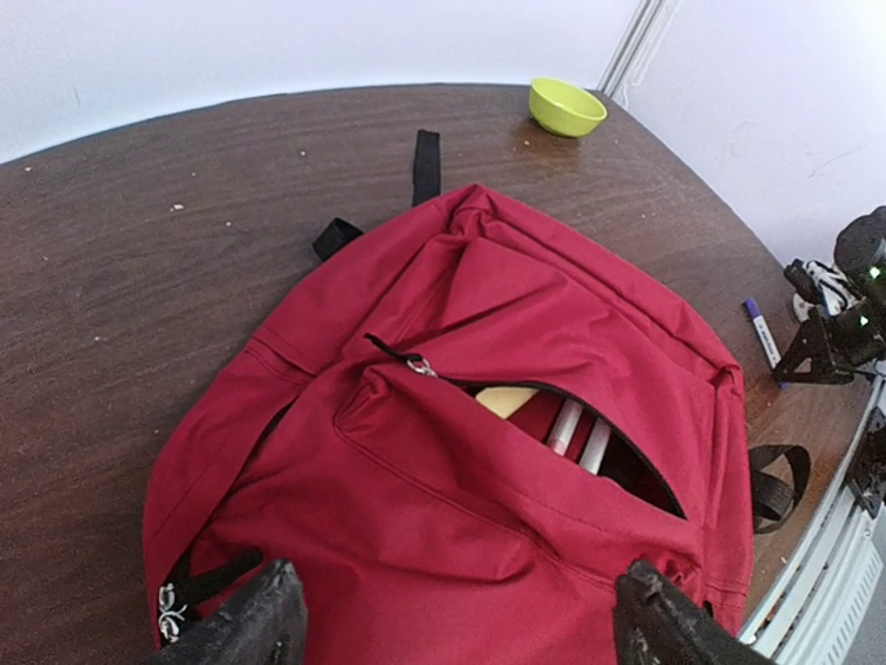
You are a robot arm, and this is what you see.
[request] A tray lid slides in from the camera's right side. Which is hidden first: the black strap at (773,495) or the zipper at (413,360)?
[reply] The black strap
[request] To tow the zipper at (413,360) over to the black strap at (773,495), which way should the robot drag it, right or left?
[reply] Right
